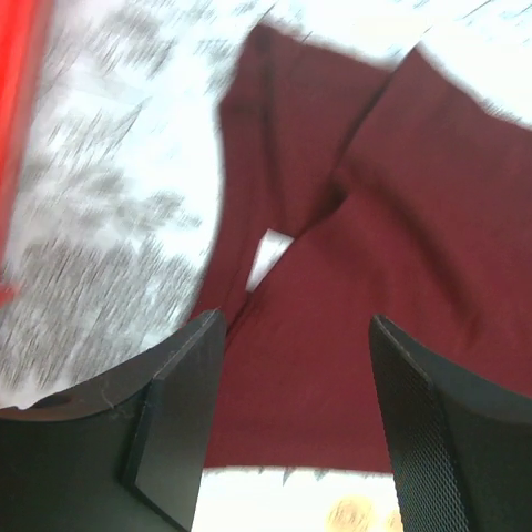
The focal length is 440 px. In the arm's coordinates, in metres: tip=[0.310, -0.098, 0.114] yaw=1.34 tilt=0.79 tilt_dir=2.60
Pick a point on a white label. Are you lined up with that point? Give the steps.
White label: at (275, 243)
Going straight down, the gripper lands at: (244, 279)
Offset right in the image ≈ 0.018 m
Offset up in the image ≈ 0.021 m
Image right, in the arm's axes = (cos(yaw), sin(yaw)) = (cos(1.34), sin(1.34)) = (0.229, 0.973)
Image up, in the arm's axes = (-sin(yaw), cos(yaw)) = (-0.973, 0.229)
Move = offset right × image right + offset up × image up = 0.018 × (0.229, 0.973) + 0.021 × (-0.973, 0.229) = (-0.016, 0.022) m
New position = tip + move = (0.310, -0.098) + (-0.016, 0.022) = (0.294, -0.076) m
Length of the move = √((-0.016)² + 0.022²) = 0.027 m
Lined up (within 0.02 m)? 0.027 ≥ 0.02, so no
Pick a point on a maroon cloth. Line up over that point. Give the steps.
Maroon cloth: at (503, 243)
Going straight down, the gripper lands at: (244, 279)
Offset right in the image ≈ 0.161 m
Offset up in the image ≈ 0.018 m
Image right, in the arm's axes = (cos(yaw), sin(yaw)) = (cos(1.34), sin(1.34)) = (0.229, 0.973)
Image up, in the arm's axes = (-sin(yaw), cos(yaw)) = (-0.973, 0.229)
Move = offset right × image right + offset up × image up = 0.161 × (0.229, 0.973) + 0.018 × (-0.973, 0.229) = (0.019, 0.161) m
New position = tip + move = (0.310, -0.098) + (0.019, 0.161) = (0.329, 0.063) m
Length of the move = √(0.019² + 0.161²) = 0.162 m
Lined up before moving (within 0.02 m)? 0.162 ≥ 0.02, so no
